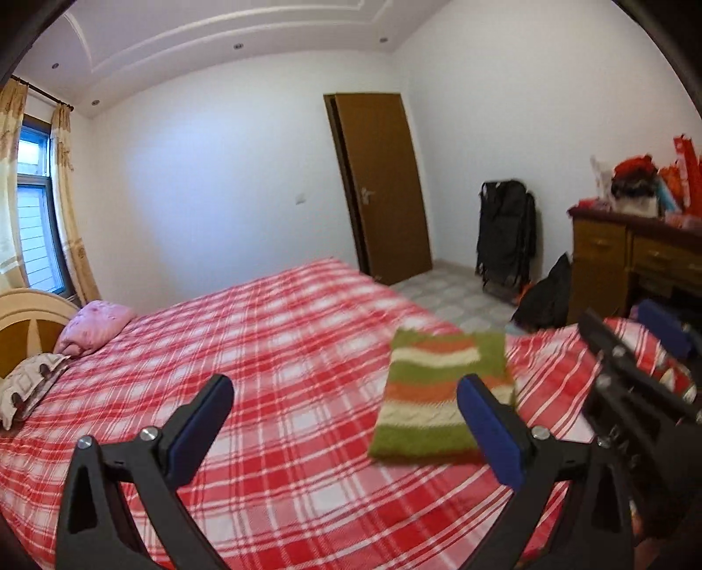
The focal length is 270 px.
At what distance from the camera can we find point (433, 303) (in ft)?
6.997

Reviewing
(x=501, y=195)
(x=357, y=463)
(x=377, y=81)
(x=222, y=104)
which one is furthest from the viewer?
(x=377, y=81)

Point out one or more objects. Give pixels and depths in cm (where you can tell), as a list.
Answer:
- pink pillow [94,327]
- folded knit sweater [432,395]: 34.3 cm
- patterned pillow [31,384]

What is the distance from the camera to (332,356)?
57.6 cm

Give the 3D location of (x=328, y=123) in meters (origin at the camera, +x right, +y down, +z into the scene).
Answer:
(-0.135, -1.666, 2.169)

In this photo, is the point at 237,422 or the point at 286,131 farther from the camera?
the point at 286,131

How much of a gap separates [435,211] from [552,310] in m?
1.732

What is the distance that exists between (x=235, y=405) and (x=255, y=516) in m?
0.253

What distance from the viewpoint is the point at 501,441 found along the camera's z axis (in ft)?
0.225

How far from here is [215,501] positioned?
25.5cm

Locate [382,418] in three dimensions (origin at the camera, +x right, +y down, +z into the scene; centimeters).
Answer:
(5.2, 15.8, 32.6)

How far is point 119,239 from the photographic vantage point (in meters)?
1.729

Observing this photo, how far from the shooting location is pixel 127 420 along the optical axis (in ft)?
1.427

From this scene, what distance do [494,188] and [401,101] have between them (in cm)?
149.8

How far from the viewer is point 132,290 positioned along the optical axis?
1.882 metres

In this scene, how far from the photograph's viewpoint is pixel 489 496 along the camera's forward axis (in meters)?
0.210

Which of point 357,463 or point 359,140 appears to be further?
point 359,140

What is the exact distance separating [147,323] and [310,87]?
96.35 inches
